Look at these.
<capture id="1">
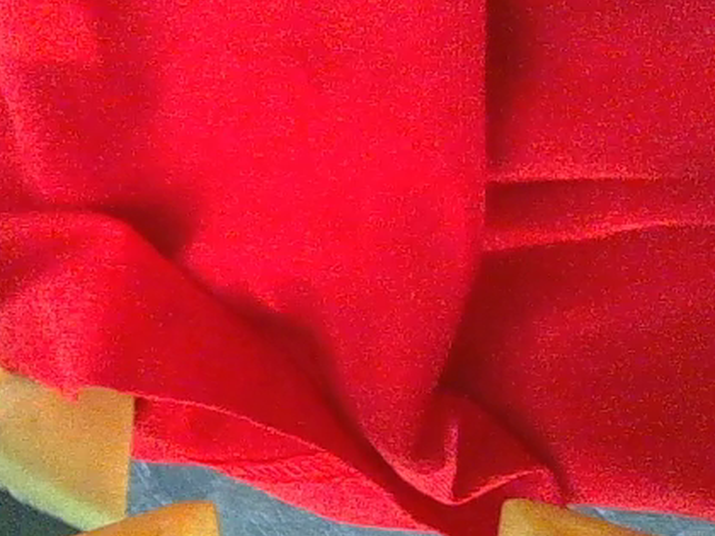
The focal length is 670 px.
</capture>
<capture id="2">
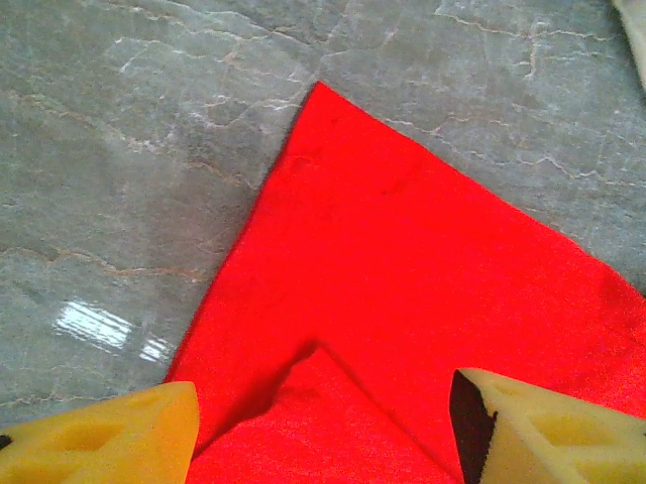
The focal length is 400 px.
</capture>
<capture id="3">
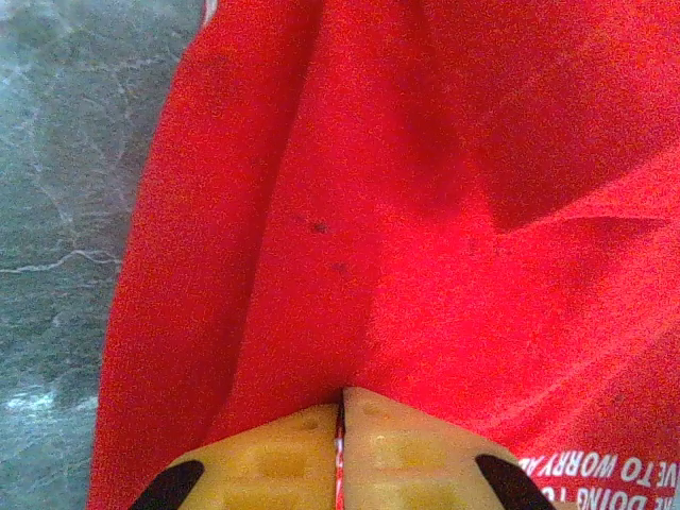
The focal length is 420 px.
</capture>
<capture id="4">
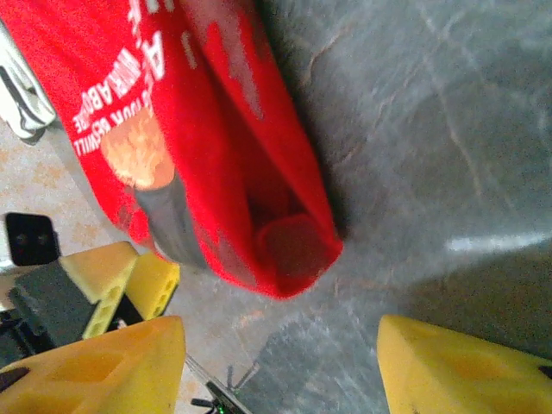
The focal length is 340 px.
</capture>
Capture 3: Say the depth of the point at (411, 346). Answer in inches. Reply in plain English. About 4 inches.
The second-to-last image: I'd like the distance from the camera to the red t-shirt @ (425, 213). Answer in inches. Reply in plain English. Maybe 4 inches.
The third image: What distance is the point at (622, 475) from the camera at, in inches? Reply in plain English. Somewhere near 5 inches.
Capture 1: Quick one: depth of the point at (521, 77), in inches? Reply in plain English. Roughly 3 inches.
